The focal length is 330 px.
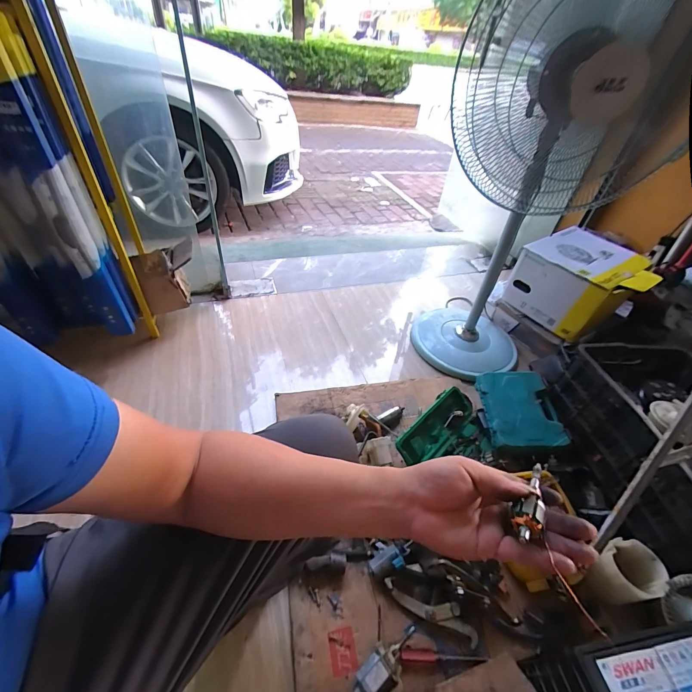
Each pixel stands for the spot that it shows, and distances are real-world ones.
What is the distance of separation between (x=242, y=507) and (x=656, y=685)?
0.65 meters

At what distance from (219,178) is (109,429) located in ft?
7.03

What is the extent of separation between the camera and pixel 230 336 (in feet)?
3.70

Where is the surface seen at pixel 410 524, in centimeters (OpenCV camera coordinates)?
(5.7, 15.8, 29.0)

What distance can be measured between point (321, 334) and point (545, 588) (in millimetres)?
931

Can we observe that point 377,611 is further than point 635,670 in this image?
Yes

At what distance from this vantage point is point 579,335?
1.15 metres

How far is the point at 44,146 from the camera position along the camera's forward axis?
0.67 m

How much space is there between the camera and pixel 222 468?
12.49 inches

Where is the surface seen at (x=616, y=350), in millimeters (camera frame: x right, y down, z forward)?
(767, 12, 932)

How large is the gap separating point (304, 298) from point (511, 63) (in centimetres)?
95.3

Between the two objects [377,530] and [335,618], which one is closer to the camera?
[377,530]

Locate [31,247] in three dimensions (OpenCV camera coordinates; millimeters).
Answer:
(-812, -255, 848)

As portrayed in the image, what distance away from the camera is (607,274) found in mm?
1098

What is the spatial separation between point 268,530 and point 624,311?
1.57 metres

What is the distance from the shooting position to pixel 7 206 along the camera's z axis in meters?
0.77

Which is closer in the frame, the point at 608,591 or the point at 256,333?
the point at 608,591

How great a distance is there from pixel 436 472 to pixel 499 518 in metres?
0.07

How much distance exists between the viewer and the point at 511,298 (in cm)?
128.4

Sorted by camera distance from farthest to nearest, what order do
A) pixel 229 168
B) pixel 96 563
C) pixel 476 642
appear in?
1. pixel 229 168
2. pixel 476 642
3. pixel 96 563

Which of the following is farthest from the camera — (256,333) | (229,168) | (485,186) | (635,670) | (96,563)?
(229,168)

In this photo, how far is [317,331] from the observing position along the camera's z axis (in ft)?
4.06

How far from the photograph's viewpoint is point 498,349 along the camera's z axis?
124.2cm
